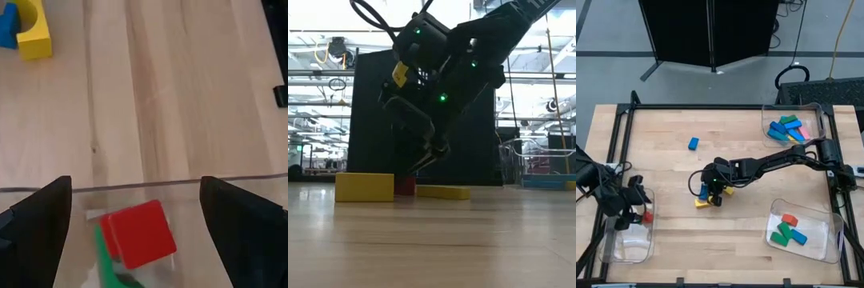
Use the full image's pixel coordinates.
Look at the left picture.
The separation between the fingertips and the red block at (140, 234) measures 6.6 centimeters.
